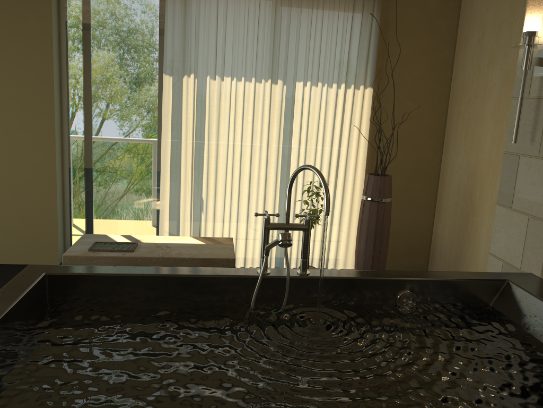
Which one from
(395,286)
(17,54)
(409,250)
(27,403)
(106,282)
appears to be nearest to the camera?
(27,403)

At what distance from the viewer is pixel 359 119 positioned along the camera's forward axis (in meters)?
4.02

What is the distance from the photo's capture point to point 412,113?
13.4 feet

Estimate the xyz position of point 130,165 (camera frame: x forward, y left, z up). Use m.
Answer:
(4.06, 1.22, 0.27)

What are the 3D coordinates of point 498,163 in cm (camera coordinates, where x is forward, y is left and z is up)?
(336, -162, 24)

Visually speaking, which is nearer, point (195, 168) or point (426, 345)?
point (426, 345)

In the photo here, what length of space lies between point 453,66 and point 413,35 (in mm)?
442

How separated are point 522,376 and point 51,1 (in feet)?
12.6

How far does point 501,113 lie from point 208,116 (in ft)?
7.26

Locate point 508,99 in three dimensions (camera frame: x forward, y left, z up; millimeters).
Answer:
(3268, -1645, 678)

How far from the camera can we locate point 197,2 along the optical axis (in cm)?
367

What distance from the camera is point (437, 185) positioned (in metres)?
4.24

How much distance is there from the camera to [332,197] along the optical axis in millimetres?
4122

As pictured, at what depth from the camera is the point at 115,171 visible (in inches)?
160

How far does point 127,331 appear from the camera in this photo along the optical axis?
62.8 inches

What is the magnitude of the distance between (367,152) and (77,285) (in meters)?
2.89

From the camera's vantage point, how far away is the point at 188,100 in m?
3.81

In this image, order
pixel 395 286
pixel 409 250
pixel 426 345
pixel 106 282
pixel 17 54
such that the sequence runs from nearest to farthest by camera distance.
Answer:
pixel 426 345 < pixel 106 282 < pixel 395 286 < pixel 17 54 < pixel 409 250

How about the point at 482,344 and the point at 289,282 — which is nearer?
the point at 482,344

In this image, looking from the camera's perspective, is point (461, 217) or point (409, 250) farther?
point (409, 250)

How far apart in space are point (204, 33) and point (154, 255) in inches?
71.2

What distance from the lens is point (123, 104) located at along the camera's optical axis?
3961 millimetres

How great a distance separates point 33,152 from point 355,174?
2.67m
